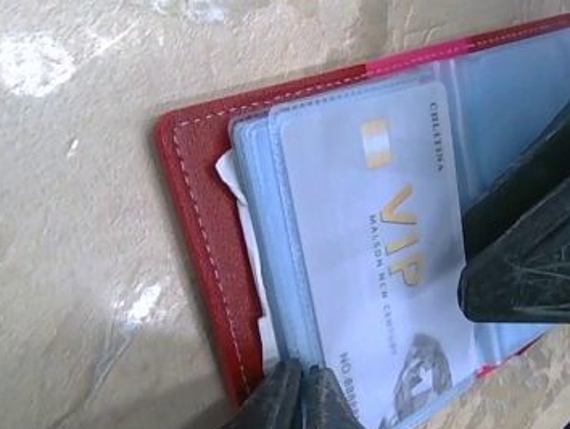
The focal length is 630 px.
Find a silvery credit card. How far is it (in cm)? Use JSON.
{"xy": [367, 158], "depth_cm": 15.2}
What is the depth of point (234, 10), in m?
0.14
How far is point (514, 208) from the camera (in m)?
0.18
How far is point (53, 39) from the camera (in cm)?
11.3
